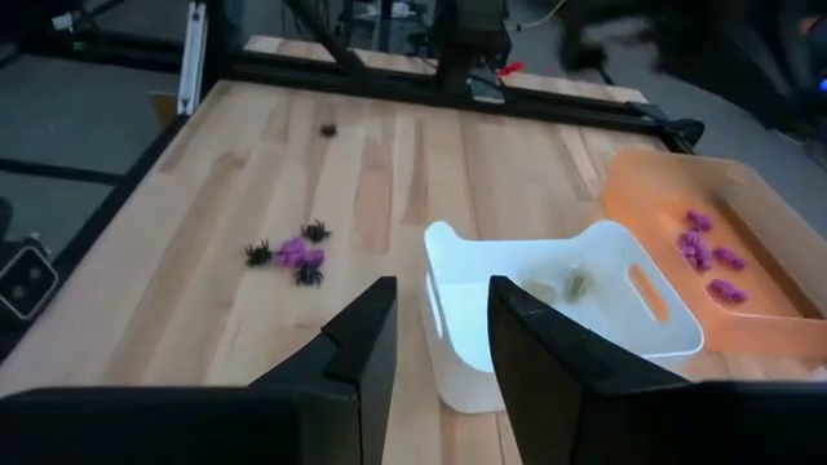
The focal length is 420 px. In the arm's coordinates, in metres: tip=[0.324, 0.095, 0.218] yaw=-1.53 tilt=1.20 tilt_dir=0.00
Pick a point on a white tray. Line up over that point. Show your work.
White tray: pixel (469, 385)
Where the gripper would land: below the image
Error right in the image ≈ 0.046 m
Error up in the image ≈ 0.071 m
Image right, in the arm's axes = (cos(yaw), sin(yaw)) = (cos(-1.53), sin(-1.53)) = (0.041, -0.999)
Image up, in the arm's axes = (-sin(yaw), cos(yaw)) = (0.999, 0.041)
Move = error right × image right + error up × image up = 0.046 × (0.041, -0.999) + 0.071 × (0.999, 0.041) = (0.073, -0.043) m
New position = tip + move = (0.324, 0.095) + (0.073, -0.043) = (0.397, 0.052) m
Length of the move = √(0.073² + (-0.043)²) = 0.085 m
Lined up before moving (within 0.02 m)? 0.085 ≥ 0.02, so no
